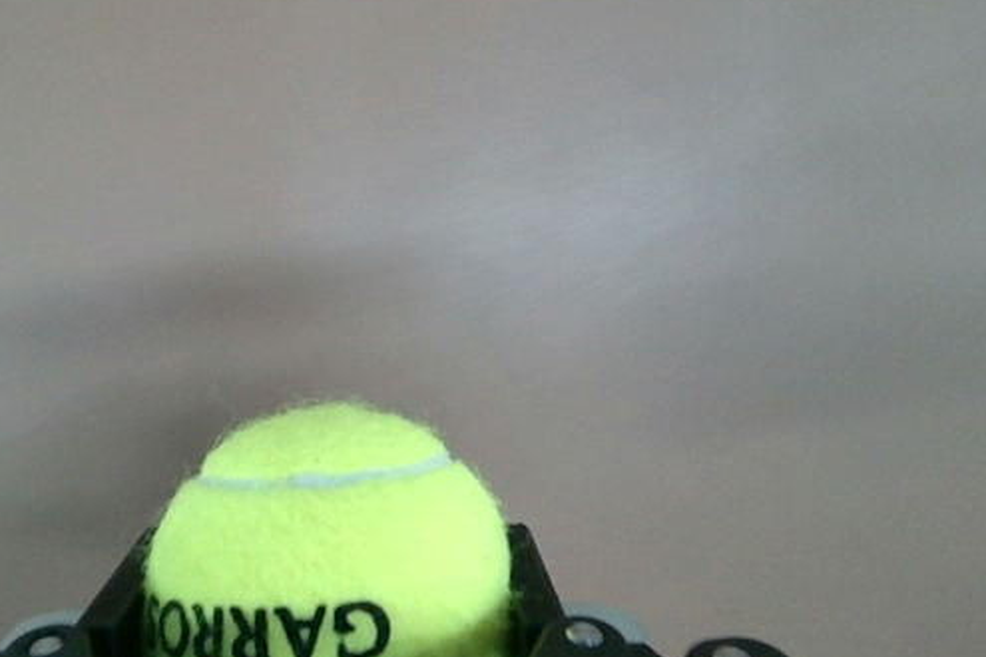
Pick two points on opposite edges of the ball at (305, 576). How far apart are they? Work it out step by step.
Physical size ≈ 6.2 cm
Edge pixels: (146, 576), (508, 576)
Size in pixels = 508 - 146 = 362 px
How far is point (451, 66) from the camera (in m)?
0.33
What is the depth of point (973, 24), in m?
0.33
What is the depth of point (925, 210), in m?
0.33
